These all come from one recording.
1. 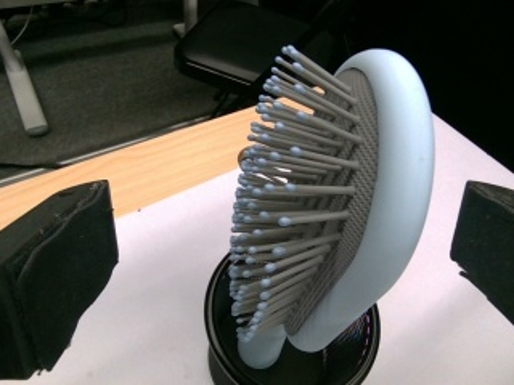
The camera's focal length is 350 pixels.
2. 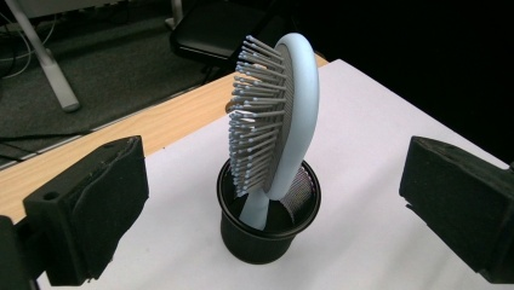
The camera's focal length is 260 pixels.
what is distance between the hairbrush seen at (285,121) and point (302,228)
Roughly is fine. 11 cm
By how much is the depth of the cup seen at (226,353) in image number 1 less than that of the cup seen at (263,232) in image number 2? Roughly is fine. 4 cm
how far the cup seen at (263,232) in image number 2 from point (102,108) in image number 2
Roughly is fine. 126 cm
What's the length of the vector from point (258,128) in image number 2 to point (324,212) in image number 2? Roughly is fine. 22 cm
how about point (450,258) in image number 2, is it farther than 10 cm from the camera yes
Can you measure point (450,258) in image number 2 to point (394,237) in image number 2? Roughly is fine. 7 cm
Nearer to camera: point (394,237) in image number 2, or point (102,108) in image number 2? point (394,237) in image number 2
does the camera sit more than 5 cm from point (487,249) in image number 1 yes
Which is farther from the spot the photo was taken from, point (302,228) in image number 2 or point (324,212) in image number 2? point (324,212) in image number 2
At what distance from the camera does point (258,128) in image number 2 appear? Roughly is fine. 14 cm
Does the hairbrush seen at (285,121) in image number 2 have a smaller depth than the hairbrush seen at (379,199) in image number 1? no
